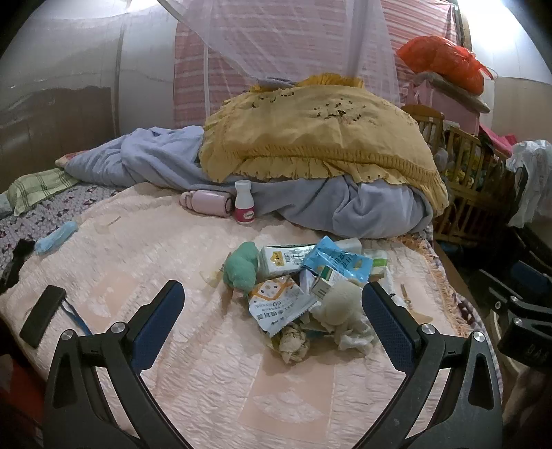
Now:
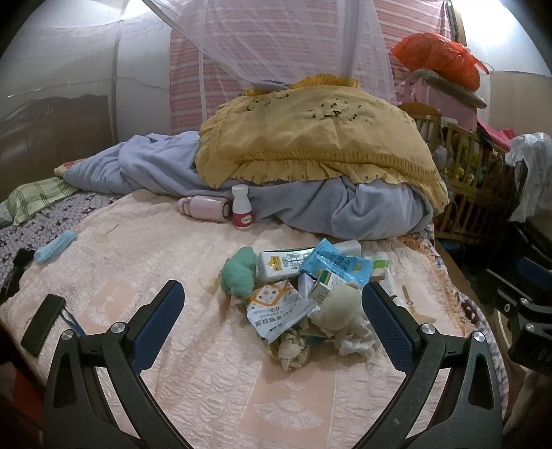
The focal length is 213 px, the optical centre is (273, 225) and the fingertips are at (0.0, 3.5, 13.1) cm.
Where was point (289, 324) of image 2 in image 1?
[290, 318]
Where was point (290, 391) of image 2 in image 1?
[290, 384]
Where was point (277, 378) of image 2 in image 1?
[278, 370]
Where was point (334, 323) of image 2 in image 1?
[334, 318]
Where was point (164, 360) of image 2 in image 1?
[165, 351]
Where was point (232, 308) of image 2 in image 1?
[233, 302]
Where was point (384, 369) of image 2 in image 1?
[381, 365]
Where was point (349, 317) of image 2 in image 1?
[349, 312]
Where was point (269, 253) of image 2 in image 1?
[272, 248]
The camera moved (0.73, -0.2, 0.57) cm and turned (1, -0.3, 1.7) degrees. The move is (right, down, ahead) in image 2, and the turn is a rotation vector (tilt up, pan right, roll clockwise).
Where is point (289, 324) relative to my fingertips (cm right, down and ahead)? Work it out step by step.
Match in image 1: (290, 318)
Lens distortion: small
Corrected for the turn = (290, 318) rotated by (-1, 0.3, -1.7) degrees = (294, 322)
Parallax in x = 294 - 289 = 5 px, too small to triangulate
Depth by eye ~ 23.7 cm
Right of the camera ~ 1.9 cm
Down from the camera ~ 11.9 cm
From the fingertips = (right, down, depth) - fingertips = (1.9, 11.9, 23.7) - (0.0, 3.5, 13.1) = (1.9, 8.4, 10.6) cm
Between the fingers? no
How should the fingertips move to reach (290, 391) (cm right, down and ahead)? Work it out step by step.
Match in image 1: (290, 384)
Lens distortion: too large to triangulate
Depth by eye ~ 19.9 cm
Right of the camera ~ 2.1 cm
Down from the camera ~ 20.0 cm
From the fingertips = (right, down, depth) - fingertips = (2.1, 20.0, 19.9) - (0.0, 3.5, 13.1) = (2.1, 16.5, 6.8) cm
Between the fingers? no
